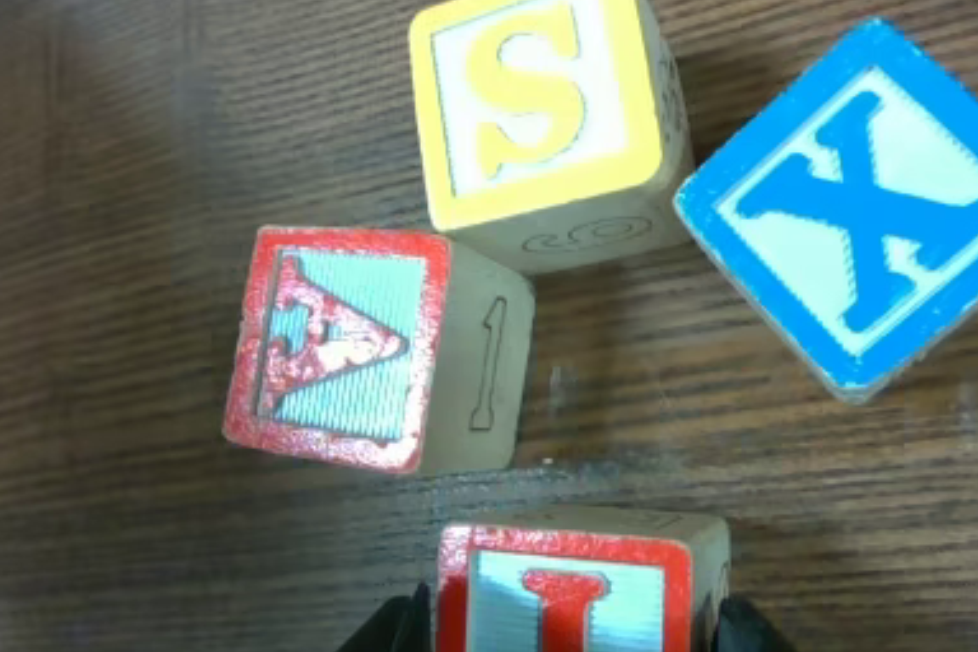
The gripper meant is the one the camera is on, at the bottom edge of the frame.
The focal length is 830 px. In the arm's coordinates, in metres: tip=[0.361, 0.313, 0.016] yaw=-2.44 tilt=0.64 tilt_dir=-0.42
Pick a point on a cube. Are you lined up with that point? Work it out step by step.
Cube: at (874, 205)
Spot straight below the gripper: (568, 637)
Offset right in the picture: about 0.035 m
Offset up in the picture: about 0.046 m
Picture right, in the arm's axes = (cos(yaw), sin(yaw)) = (cos(-2.44), sin(-2.44)) = (-0.764, -0.645)
Picture up, in the arm's axes = (-sin(yaw), cos(yaw)) = (0.645, -0.764)
Move = offset right * picture right + offset up * picture up = 0.035 * (-0.764, -0.645) + 0.046 * (0.645, -0.764) = (0.003, -0.058) m
Goal = tip + move = (0.361, 0.313) + (0.003, -0.058) = (0.364, 0.255) m
Distance to move = sqrt(0.003^2 + (-0.058)^2) = 0.058 m
Lined up (within 0.02 m)? 0.058 >= 0.02, so no
